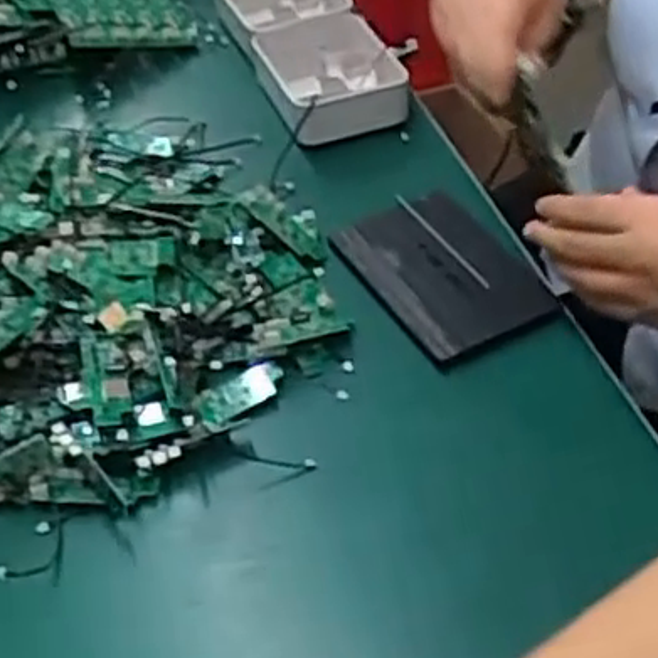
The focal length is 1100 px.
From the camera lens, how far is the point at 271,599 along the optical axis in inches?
23.35

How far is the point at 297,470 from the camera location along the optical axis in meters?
0.644

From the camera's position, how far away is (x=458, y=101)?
4.807ft

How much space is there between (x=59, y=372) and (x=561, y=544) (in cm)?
31.5

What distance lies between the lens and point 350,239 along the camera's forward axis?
77.3 cm

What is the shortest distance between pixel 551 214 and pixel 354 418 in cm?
17.0

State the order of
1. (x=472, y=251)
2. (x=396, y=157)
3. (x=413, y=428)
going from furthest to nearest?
(x=396, y=157), (x=472, y=251), (x=413, y=428)

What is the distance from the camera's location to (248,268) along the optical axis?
29.33 inches

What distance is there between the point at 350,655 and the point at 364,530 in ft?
0.232

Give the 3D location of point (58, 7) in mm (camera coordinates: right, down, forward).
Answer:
(-233, -276, 946)

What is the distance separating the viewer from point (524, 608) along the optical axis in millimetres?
584

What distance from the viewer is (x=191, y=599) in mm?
594

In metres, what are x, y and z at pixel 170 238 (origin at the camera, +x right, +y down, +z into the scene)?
(-0.106, -0.061, 0.738)

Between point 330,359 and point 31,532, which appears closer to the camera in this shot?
point 31,532

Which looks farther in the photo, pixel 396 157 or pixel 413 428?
pixel 396 157

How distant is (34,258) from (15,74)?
30.0 centimetres

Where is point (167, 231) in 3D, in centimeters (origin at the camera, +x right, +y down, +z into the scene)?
(-10.9, -6.6, 74.3)

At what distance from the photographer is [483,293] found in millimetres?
725

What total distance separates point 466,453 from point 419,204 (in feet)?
0.723

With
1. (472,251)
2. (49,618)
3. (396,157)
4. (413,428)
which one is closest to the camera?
(49,618)

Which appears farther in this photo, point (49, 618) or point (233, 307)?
point (233, 307)

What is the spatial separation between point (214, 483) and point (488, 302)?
0.715 ft

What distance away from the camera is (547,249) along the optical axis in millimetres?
670
